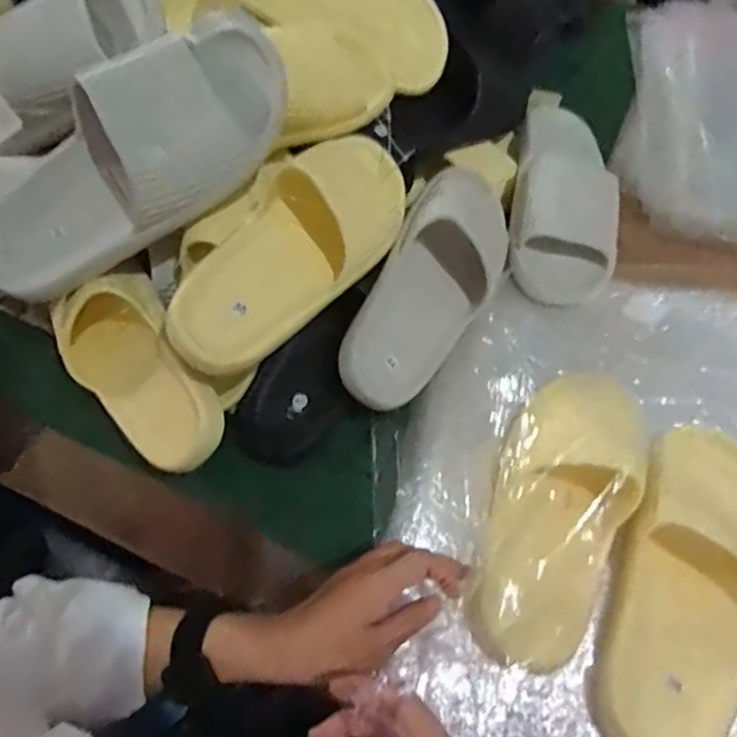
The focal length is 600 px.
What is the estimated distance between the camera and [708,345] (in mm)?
550

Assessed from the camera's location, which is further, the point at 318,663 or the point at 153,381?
the point at 153,381

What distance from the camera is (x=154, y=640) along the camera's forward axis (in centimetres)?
39.3

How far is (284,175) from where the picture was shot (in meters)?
0.467

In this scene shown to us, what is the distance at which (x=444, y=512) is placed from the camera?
0.479 metres

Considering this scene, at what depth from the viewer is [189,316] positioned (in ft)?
1.478

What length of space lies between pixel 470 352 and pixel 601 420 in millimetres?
125

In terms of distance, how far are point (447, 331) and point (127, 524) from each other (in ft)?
1.079

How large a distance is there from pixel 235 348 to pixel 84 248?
14.1 centimetres

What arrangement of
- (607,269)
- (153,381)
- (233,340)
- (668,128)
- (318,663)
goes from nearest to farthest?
1. (318,663)
2. (233,340)
3. (153,381)
4. (607,269)
5. (668,128)

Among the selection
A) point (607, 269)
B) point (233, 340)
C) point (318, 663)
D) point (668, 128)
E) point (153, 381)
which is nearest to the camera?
point (318, 663)

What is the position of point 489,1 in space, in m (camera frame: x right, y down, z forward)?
(0.134, -0.406, 0.664)

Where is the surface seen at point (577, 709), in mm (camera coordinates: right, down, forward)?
(148, 242, 425)

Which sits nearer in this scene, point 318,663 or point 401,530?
point 318,663

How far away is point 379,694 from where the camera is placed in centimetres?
33.0

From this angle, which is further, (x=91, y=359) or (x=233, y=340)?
(x=91, y=359)

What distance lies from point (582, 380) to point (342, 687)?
1.096ft

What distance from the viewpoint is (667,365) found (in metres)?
0.545

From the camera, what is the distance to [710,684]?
41.7 cm

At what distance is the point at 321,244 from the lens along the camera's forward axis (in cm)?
48.3

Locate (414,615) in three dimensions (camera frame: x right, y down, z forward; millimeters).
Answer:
(29, 159, 388)

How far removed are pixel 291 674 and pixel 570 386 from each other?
0.329m

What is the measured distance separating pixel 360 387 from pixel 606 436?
0.691 feet
